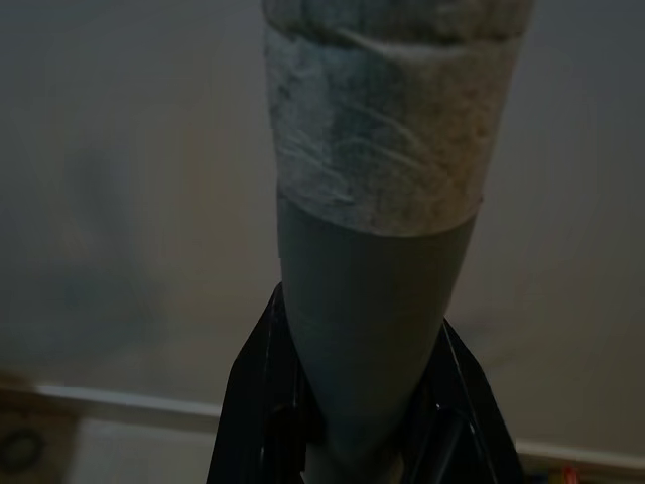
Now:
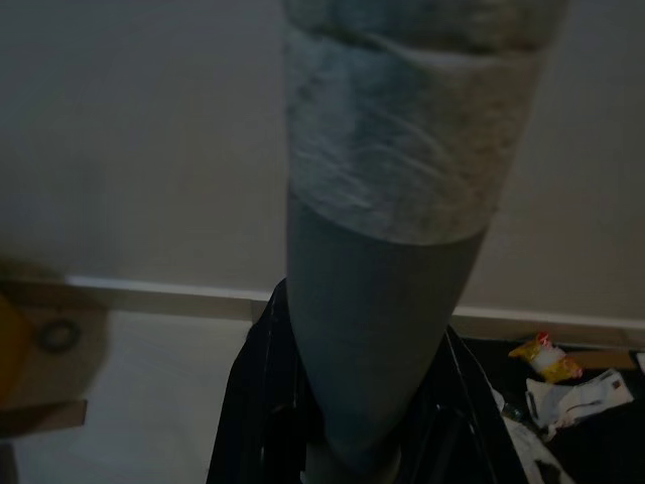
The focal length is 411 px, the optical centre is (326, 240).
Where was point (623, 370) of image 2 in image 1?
out of view
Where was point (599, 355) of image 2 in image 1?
out of view
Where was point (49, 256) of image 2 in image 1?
[16, 362]
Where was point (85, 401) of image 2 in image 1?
out of view
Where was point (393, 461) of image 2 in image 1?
on the gripper
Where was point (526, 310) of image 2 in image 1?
[547, 438]
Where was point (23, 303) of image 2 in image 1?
out of view
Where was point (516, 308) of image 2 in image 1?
[536, 436]
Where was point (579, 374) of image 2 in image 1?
out of view
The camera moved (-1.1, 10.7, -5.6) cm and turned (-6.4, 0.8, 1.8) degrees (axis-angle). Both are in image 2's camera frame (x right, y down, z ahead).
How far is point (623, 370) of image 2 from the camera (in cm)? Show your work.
Same point in image 1: out of view, so can't triangulate
Depth ≈ 81.1 cm
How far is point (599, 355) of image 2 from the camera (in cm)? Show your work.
Same point in image 1: out of view, so can't triangulate
Depth ≈ 82.3 cm
